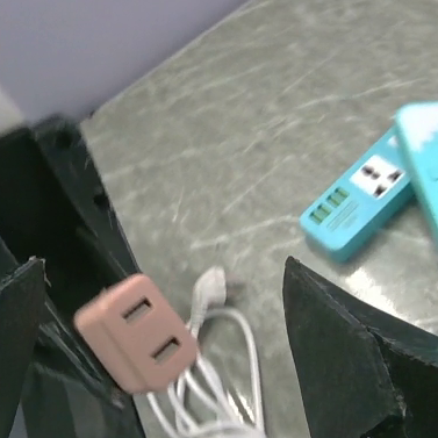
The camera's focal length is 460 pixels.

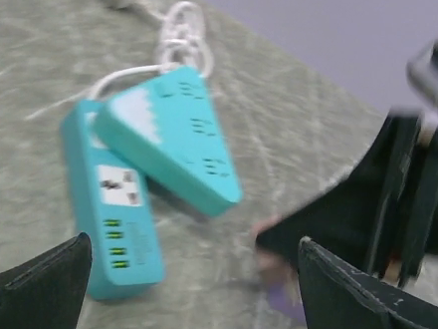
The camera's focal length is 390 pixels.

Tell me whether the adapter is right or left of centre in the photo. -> Left
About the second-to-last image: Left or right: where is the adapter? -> Right
